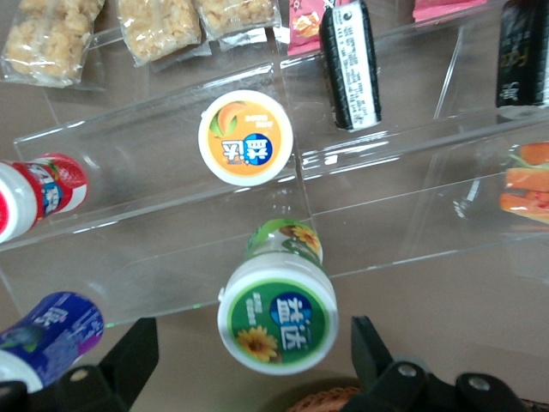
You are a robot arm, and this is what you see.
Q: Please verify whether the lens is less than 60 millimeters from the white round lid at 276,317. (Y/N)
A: N
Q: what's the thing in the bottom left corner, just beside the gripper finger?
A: it's a blue and purple container with a white lid, lying on its side.
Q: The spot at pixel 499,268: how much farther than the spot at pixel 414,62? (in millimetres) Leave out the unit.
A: 51
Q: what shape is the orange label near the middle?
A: round, like a circle
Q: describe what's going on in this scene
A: a two-fingered black gripper is pointed at a clear plastic display rack holding small packaged goods. there are white-lidded containers with colourful labels, some dark wrapped packs and a row of clear bags with pale chunky snacks along the top. the surface behind it all is a plain brownish grey.
